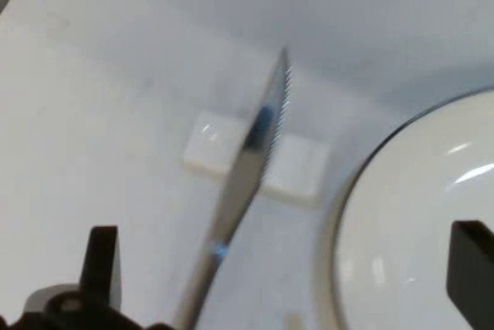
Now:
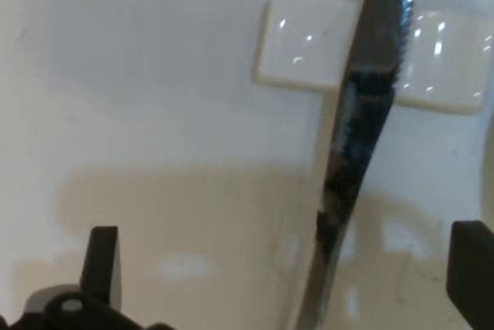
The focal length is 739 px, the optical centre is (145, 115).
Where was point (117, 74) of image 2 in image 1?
[92, 149]
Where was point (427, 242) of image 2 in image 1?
[273, 287]
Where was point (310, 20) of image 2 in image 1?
[220, 130]
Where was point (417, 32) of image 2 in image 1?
[284, 147]
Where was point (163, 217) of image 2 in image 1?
hidden
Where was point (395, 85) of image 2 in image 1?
[263, 175]
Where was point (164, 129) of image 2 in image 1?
[116, 190]
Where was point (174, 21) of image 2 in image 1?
[137, 121]
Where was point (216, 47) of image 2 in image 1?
[160, 141]
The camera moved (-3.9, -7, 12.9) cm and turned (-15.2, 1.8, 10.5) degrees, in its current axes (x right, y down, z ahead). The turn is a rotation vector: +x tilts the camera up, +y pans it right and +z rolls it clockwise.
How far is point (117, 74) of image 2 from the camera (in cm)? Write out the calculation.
Match in image 1: (92, 149)
Lens distortion: small
Without the rotation = (92, 149) rotated by (15.2, -1.8, -10.5) degrees = (56, -37)
Disparity in y = -37 − 74 = -111 px
Pixels from centre = -37 − 115 = -152 px
Depth = (focal length × move down − pixels from centre × move ahead) / disparity = (739 × (-7) − (-152) × 12.9) / (-111) = (-5173 − (-1960.8)) / (-111) = -3212.2 / (-111) = 28.9 cm
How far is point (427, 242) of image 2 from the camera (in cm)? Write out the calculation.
Match in image 1: (273, 287)
Lens distortion: small
Without the rotation = (273, 287) rotated by (15.2, -1.8, -10.5) degrees = (257, 65)
Disparity in y = 65 − 242 = -177 px
Pixels from centre = 65 − 115 = -50 px
Depth = (focal length × move down − pixels from centre × move ahead) / disparity = (739 × (-7) − (-50) × 12.9) / (-177) = (-5173 − (-645)) / (-177) = -4528 / (-177) = 25.6 cm
